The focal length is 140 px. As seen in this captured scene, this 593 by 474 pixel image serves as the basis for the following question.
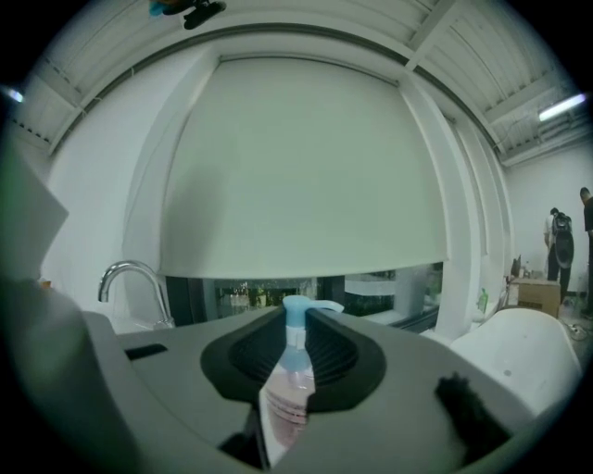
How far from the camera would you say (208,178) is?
20.13 inches

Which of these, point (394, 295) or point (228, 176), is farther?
point (394, 295)

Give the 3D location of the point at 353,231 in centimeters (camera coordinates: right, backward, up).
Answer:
(23.4, -55.5, 2.9)

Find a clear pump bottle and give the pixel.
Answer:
(294, 376)

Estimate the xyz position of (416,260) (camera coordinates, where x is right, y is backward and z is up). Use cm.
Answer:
(61.6, -58.6, -11.3)

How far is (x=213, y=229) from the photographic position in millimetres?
503

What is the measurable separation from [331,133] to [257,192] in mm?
468

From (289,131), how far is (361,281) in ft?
4.159

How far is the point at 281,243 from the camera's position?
525mm

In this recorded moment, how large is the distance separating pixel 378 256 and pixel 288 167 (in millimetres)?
551

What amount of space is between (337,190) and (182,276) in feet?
2.481

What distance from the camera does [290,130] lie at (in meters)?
0.557

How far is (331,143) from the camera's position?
572mm

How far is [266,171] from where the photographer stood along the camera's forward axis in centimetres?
53.5

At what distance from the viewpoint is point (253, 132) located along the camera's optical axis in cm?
54.1

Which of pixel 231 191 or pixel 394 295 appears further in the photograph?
pixel 394 295

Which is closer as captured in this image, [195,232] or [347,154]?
[195,232]

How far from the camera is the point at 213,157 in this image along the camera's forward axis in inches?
20.38
